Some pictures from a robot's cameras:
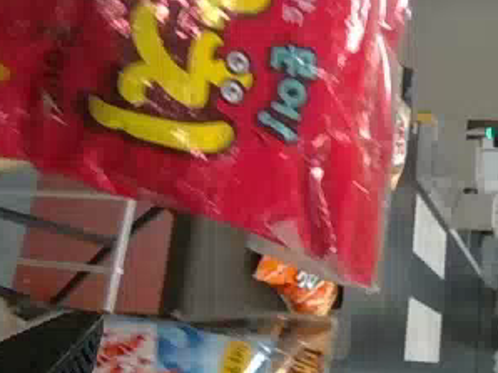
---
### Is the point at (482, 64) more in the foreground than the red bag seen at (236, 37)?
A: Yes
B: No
B

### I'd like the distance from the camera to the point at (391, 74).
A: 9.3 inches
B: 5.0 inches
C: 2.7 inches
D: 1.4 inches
A

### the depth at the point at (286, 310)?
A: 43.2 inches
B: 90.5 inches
A

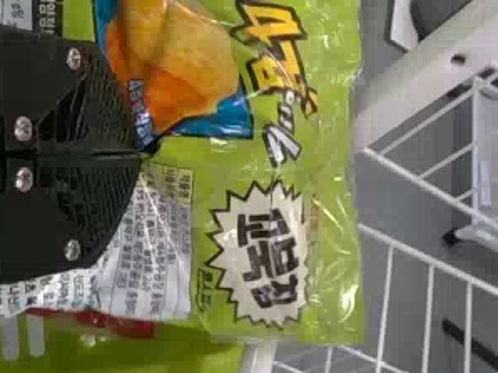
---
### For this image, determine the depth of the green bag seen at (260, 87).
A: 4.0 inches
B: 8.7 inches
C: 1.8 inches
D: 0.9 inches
B

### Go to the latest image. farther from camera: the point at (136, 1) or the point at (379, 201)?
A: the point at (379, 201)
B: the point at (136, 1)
A

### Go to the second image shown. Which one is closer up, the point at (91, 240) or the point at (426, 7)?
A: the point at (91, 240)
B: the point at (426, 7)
A

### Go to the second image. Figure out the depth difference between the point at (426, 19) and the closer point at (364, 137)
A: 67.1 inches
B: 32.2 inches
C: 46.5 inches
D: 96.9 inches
A

